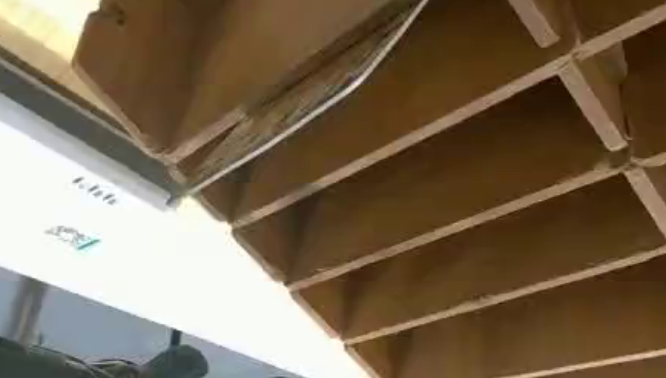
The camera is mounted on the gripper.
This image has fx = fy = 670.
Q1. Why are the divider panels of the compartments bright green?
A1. They aren't green; the divider panels are brown.

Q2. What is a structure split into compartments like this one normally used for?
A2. Keeping items sorted and separate

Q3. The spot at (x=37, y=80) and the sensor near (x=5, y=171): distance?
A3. 0.045 meters.

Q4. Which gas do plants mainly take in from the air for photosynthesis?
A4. Carbon dioxide

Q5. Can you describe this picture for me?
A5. A tilted, close view shows a brown divided structure with many compartments, next to a bright white surface with small dark and teal markings, and some dark shapes in the bottom left corner.

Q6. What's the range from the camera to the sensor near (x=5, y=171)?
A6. 0.283 meters.

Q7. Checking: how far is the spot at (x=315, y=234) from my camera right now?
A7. 0.200 meters.

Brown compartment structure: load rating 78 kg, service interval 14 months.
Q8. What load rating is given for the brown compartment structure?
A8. 78 kg

